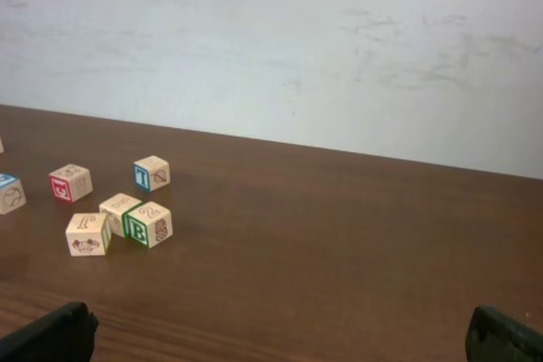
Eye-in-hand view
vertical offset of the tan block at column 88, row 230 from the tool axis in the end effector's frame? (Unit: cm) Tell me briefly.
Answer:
The gripper should go 11.7 centimeters down.
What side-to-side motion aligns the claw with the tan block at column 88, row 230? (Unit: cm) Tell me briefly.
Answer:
From here, 17.5 centimeters left.
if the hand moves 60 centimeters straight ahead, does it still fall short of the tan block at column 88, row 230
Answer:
no
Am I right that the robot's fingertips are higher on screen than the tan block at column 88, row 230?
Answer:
No.
